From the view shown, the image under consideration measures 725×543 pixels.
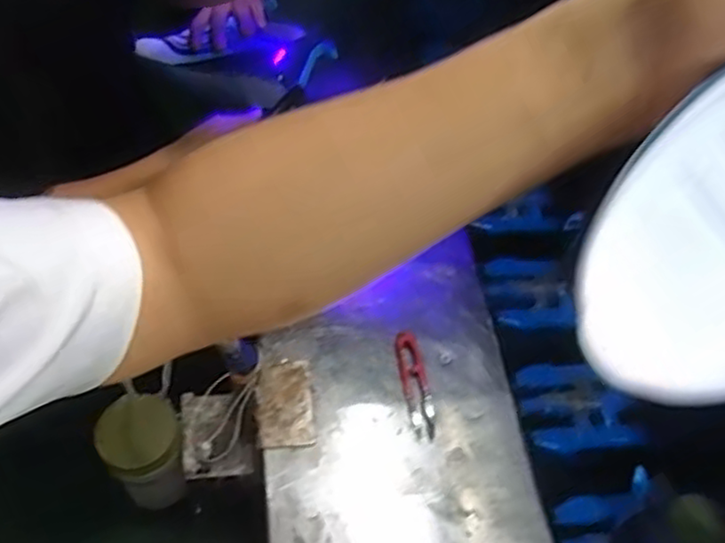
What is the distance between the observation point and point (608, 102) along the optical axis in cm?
26.8

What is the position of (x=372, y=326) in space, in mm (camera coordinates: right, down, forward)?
(10, 54, 687)

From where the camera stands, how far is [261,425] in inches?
24.36

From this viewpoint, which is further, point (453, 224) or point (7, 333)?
point (453, 224)

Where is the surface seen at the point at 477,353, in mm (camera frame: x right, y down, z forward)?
(113, 81, 691)

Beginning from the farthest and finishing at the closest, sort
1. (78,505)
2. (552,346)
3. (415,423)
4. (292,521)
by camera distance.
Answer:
(78,505), (552,346), (415,423), (292,521)

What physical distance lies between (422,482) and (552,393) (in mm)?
178

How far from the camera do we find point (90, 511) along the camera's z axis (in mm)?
1125

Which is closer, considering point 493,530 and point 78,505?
point 493,530

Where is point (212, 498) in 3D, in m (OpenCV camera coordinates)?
(-0.248, 0.376, 1.160)

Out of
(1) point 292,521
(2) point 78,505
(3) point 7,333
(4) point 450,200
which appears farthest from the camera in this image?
(2) point 78,505

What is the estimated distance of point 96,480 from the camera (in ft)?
3.710

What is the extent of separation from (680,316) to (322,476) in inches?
16.29

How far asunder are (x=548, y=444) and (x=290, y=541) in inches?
10.40

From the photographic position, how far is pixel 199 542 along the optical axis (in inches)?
45.20

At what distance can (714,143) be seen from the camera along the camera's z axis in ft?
0.789

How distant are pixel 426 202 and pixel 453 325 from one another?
1.351 ft

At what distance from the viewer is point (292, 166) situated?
0.315 meters

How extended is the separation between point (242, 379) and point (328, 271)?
0.349m

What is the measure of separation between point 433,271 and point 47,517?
785 millimetres

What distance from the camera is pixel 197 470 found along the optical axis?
642mm

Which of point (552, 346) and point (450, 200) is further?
point (552, 346)

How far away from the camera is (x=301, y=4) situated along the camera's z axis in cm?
113.8
